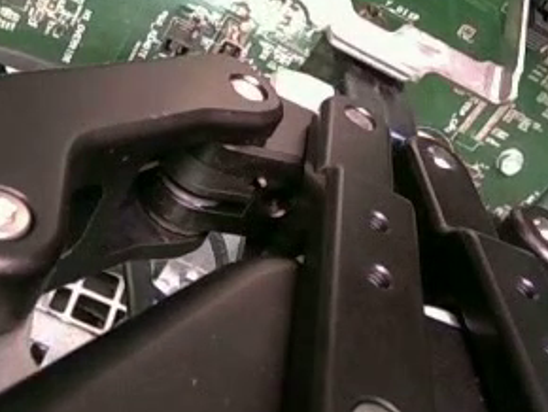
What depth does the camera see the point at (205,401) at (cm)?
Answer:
About 7.1 cm.
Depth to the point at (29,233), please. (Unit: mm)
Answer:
About 73 mm.
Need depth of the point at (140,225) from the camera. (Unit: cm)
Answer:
Depth: 11.4 cm.
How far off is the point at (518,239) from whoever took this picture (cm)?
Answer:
12.2 cm or so.
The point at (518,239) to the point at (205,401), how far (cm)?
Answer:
Straight line: 7.0 cm.
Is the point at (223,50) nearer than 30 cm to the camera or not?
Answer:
Yep.
